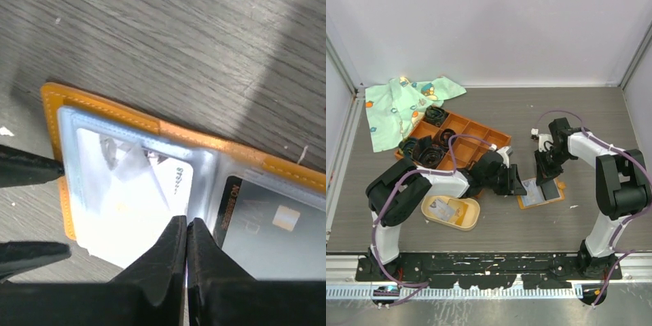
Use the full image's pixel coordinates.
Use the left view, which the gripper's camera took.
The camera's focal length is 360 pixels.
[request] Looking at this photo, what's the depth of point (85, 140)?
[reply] 16.0 cm
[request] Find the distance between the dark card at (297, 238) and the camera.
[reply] 13.6 cm
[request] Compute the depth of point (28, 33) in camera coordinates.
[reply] 15.2 cm
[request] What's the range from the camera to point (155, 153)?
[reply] 14.6 cm
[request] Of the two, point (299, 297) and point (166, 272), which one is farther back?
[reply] point (166, 272)
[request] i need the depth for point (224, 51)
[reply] 11.7 cm
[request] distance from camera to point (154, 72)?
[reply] 13.4 cm
